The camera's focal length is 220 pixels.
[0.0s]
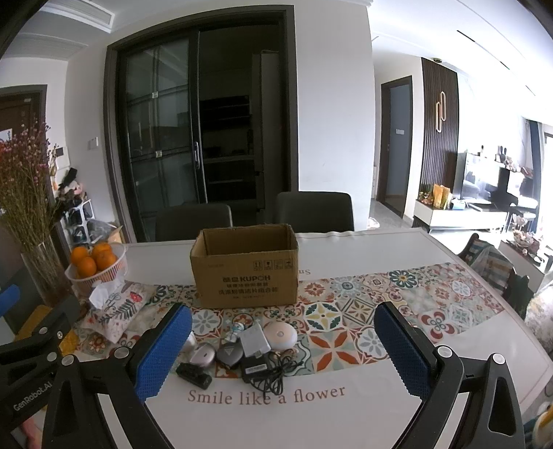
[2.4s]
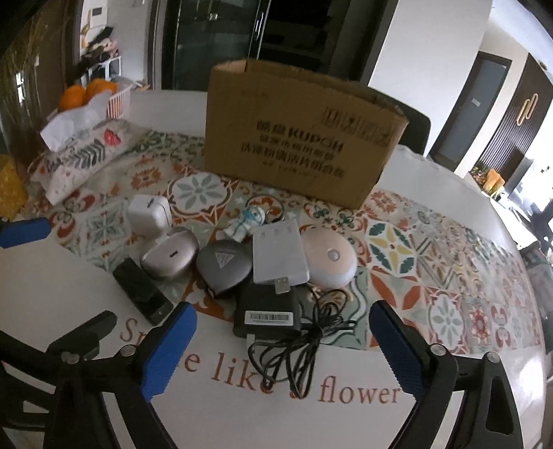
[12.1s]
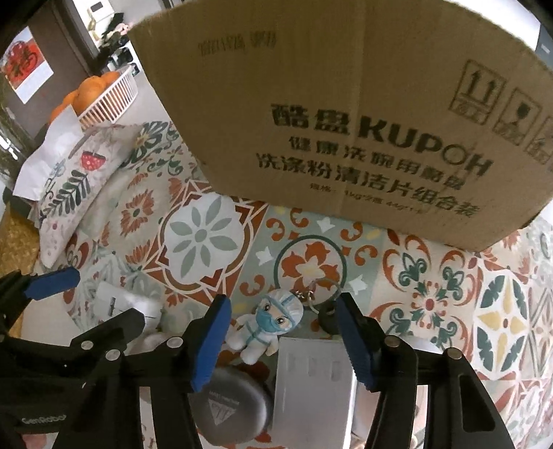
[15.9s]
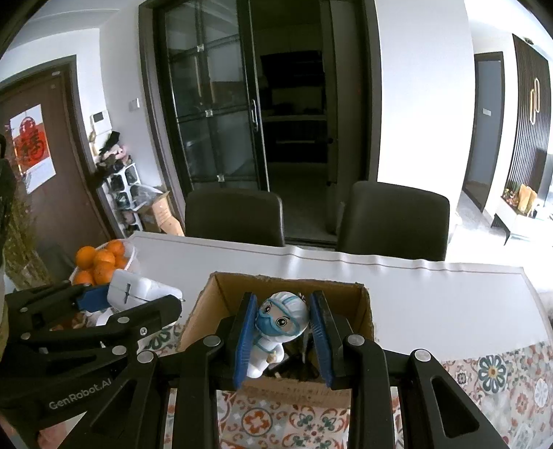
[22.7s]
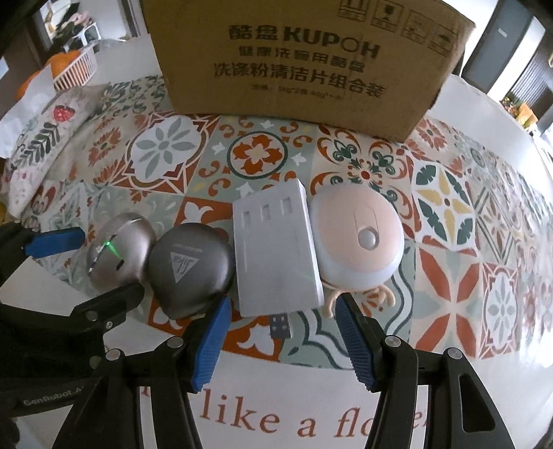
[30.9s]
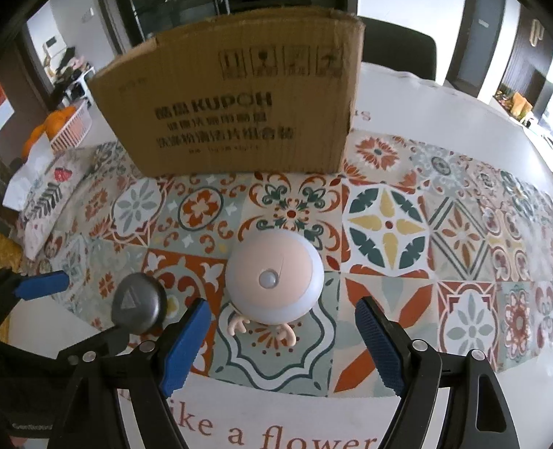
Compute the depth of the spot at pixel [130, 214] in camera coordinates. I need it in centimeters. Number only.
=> 22.4
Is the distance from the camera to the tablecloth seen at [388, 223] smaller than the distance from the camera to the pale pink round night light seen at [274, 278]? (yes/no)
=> No.
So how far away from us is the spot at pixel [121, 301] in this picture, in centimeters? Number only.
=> 14.7
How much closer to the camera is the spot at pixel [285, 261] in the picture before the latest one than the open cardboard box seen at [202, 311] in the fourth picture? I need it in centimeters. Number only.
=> 18.2
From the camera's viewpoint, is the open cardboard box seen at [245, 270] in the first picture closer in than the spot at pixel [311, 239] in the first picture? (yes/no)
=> Yes.
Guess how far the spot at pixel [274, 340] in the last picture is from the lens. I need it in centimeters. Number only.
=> 15.0
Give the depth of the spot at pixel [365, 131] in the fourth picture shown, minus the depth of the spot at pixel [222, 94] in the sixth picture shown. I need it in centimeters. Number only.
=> 113.1
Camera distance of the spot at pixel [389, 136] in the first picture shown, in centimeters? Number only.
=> 340.0
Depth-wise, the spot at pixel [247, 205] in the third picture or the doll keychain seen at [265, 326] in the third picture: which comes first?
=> doll keychain seen at [265, 326] in the third picture
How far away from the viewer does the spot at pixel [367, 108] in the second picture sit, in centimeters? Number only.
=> 20.5
